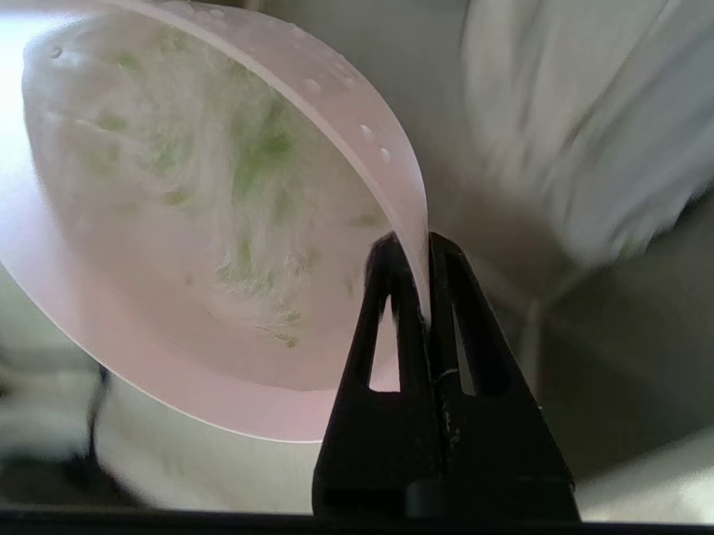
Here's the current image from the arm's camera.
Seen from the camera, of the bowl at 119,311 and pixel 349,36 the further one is pixel 349,36.
